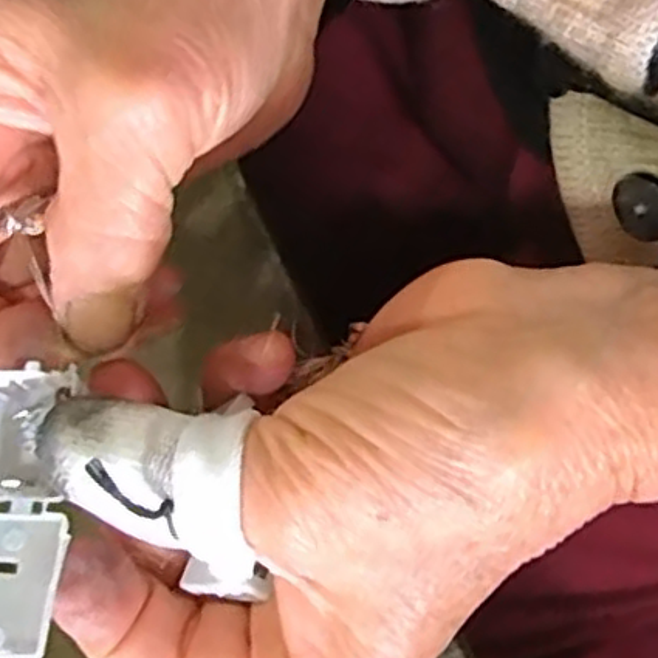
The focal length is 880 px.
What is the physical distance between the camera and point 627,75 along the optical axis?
0.205m

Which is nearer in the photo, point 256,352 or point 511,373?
point 511,373

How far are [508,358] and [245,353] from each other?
68 millimetres

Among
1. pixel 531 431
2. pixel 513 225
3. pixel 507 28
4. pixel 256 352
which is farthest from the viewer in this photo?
pixel 513 225

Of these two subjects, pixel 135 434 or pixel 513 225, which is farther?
pixel 513 225

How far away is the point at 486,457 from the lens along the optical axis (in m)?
0.149

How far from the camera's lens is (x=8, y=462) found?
0.642 ft

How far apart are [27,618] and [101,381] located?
0.050 metres

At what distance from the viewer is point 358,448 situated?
15.1 cm

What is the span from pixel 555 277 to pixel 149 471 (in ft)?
0.283

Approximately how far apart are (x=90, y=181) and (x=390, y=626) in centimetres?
10.2

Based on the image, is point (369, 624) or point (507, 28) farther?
point (507, 28)

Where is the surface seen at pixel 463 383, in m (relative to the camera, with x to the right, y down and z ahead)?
(0.024, 0.009, 0.151)

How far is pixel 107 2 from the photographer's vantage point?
0.563 feet

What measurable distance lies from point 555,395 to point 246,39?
0.094 m

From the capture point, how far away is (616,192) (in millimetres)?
251

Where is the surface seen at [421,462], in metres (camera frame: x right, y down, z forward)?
(0.016, 0.023, 0.150)

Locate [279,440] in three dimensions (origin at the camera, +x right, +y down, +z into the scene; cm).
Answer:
(-0.8, 1.9, 15.5)

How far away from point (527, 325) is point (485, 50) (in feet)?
0.461

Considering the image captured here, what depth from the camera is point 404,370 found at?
155 mm

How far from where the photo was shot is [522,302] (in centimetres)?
16.9

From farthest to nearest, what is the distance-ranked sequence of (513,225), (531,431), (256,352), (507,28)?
1. (513,225)
2. (507,28)
3. (256,352)
4. (531,431)

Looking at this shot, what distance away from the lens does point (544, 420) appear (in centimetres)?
15.1
